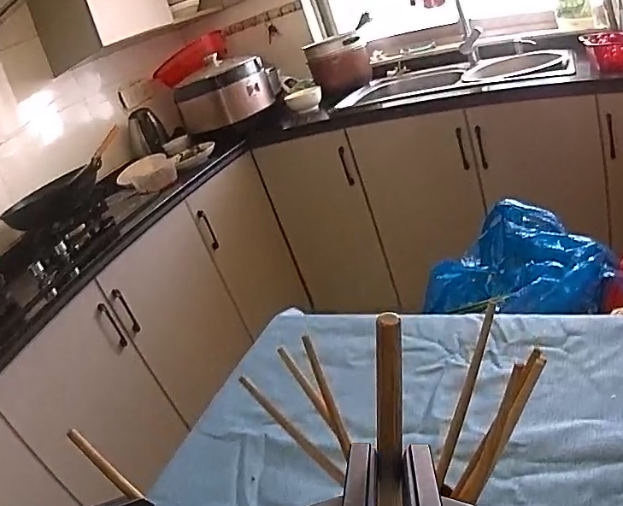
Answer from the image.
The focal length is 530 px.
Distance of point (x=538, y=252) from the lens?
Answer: 33.2 in
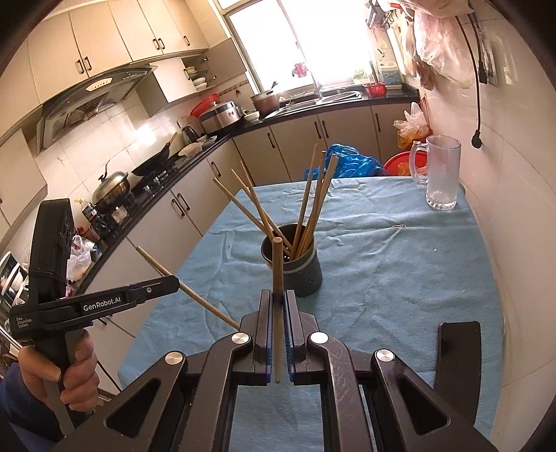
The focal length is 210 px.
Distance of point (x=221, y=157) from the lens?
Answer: 58.8 in
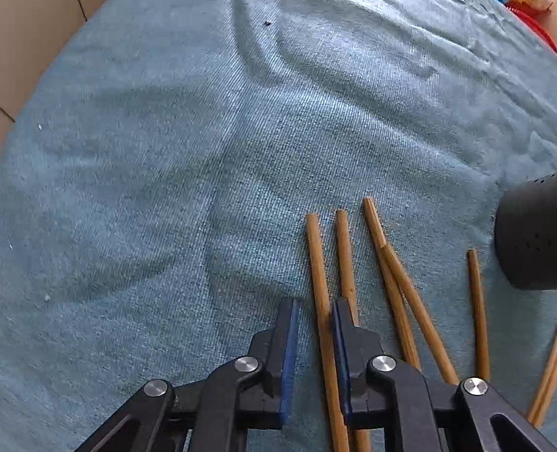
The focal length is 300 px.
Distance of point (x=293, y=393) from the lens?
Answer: 4.7 in
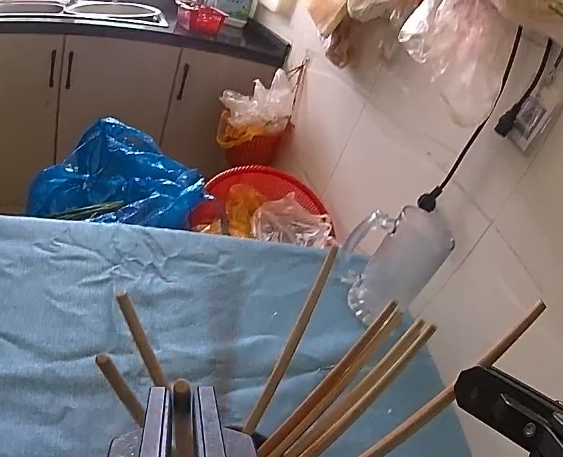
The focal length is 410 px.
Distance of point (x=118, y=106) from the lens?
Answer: 48.7 in
